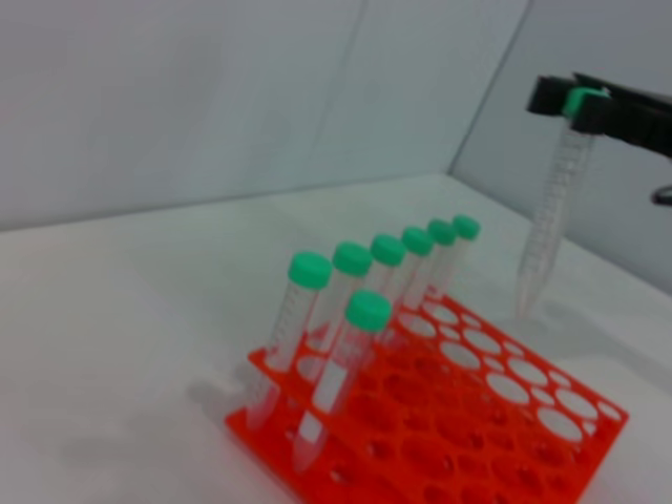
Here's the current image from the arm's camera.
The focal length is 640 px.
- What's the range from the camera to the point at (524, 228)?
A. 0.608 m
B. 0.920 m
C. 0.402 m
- B
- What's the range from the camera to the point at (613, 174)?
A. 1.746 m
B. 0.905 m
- B
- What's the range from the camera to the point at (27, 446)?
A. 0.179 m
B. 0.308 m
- B
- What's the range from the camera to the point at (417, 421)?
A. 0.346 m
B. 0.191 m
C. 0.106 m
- A
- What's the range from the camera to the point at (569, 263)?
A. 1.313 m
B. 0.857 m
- B
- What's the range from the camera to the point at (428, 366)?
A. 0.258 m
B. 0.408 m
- B
